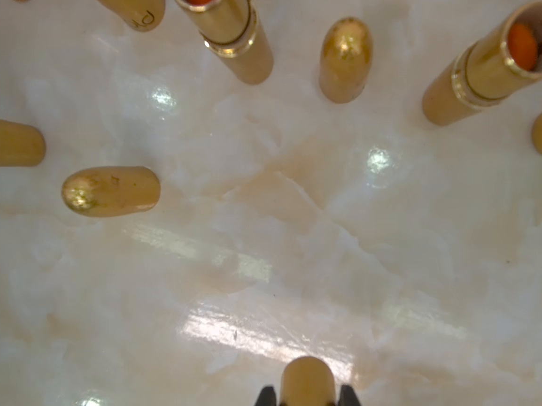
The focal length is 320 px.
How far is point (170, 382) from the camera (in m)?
0.15
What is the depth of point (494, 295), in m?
0.14
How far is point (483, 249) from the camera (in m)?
0.14
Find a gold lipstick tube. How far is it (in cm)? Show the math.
Position in the image: (483, 74)
Opposite edges: (477, 41), (516, 90)
Apparent span = √((516 - 477)² + (90 - 41)²) = 63 px
Actual span ≈ 1.6 cm
Distance = focal length · actual span / apparent span = 320 · 1.6 / 63 = 8.1 cm
